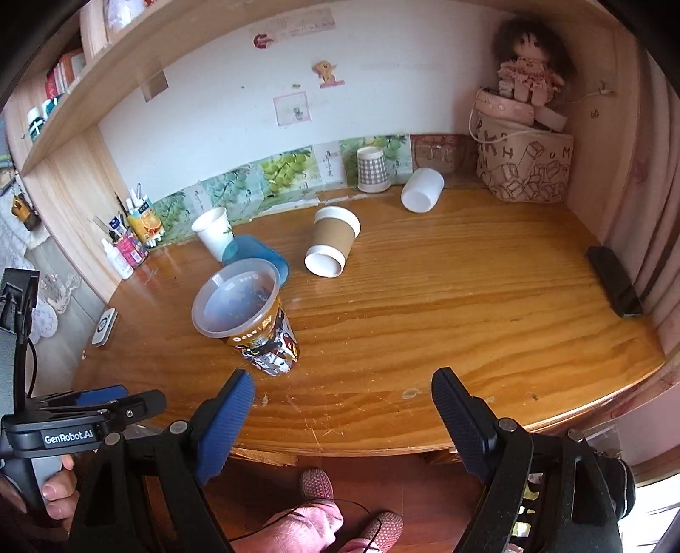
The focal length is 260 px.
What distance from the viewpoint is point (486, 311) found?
0.284 m

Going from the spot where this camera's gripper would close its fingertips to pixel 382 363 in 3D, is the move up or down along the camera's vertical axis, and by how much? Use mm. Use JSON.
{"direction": "down", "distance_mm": 30}

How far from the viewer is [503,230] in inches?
14.62

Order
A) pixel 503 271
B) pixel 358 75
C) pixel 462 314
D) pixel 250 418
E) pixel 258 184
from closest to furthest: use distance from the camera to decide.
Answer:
pixel 250 418 → pixel 462 314 → pixel 503 271 → pixel 358 75 → pixel 258 184

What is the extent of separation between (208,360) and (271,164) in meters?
0.451

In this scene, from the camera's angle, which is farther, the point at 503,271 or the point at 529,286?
the point at 503,271

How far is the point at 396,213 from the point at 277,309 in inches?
12.40

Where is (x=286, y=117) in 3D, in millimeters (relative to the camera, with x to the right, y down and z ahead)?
(-122, -387, 446)

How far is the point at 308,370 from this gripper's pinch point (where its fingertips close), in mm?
162

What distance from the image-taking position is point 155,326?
0.380 m

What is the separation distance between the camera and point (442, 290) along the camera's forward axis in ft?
1.040

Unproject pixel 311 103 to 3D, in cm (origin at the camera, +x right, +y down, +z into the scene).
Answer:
(-6.7, -40.4, 42.5)

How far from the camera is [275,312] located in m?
0.218

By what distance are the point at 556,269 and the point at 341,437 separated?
376 millimetres

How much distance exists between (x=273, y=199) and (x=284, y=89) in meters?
0.264

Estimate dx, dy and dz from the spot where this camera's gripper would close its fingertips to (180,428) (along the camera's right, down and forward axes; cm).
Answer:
(-5.5, 0.5, -6.3)

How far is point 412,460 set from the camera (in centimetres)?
78.0

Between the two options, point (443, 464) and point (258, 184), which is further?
point (443, 464)

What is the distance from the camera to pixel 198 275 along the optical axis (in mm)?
443

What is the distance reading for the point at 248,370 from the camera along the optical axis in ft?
0.962

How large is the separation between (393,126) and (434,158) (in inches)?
4.75

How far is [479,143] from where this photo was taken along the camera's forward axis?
0.429 m

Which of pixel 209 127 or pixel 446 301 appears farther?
pixel 209 127

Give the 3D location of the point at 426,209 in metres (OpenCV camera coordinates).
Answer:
(0.141, -0.156, 0.416)

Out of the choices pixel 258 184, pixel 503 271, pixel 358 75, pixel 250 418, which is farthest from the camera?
pixel 258 184

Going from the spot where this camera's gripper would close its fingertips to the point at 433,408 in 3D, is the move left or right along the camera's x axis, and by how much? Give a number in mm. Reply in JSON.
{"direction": "right", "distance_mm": 85}

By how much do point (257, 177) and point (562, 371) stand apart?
681mm
